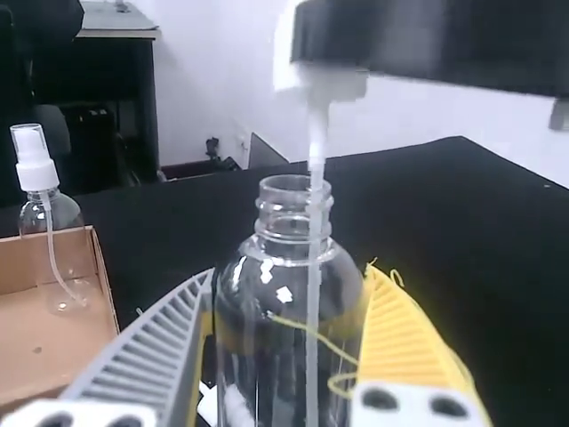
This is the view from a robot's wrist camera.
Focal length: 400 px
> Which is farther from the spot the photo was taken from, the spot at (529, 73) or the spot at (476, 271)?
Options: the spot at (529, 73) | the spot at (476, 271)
the spot at (476, 271)
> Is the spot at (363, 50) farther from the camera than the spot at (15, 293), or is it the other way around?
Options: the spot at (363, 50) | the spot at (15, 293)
the spot at (15, 293)
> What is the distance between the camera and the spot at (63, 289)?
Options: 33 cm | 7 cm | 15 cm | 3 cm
33 cm
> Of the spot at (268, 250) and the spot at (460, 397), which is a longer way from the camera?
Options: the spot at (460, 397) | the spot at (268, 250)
the spot at (268, 250)
